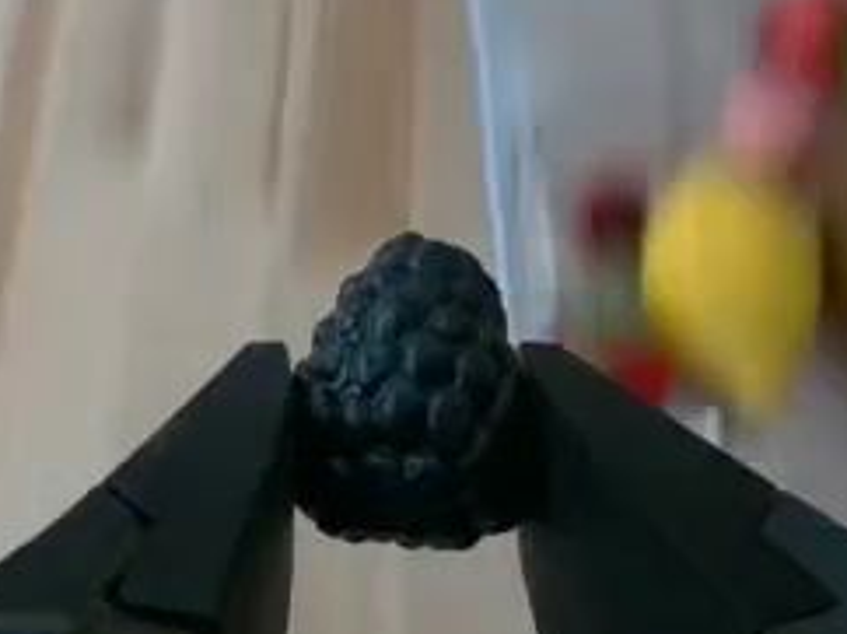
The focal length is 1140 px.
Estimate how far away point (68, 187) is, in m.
0.378
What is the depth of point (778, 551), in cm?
6.7
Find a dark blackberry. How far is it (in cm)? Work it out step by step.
Location: (407, 397)
Edge pixels: (418, 236), (418, 548)
Apparent size = 548 - 236 = 312 px
Physical size: about 2.7 cm
Distance from the camera = focal length * physical size / apparent size = 1140 * 2.7 / 312 = 9.9 cm
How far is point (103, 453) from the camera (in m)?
0.335
